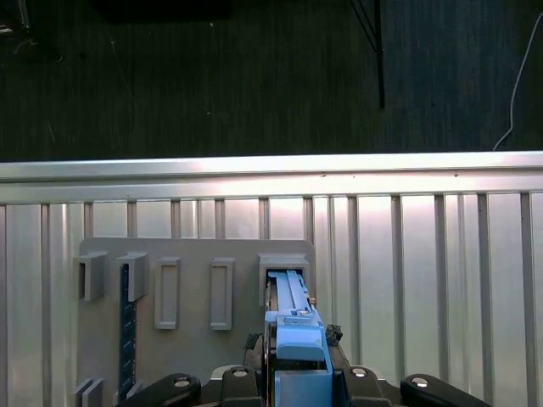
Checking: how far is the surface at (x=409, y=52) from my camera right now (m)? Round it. about 1.15 m
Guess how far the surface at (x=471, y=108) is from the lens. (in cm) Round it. about 115 cm
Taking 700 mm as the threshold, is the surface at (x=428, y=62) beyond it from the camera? yes
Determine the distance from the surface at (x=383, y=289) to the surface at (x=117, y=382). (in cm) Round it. about 24 cm
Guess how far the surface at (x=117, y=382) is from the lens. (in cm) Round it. about 26 cm
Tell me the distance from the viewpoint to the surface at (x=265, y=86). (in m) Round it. about 1.13 m
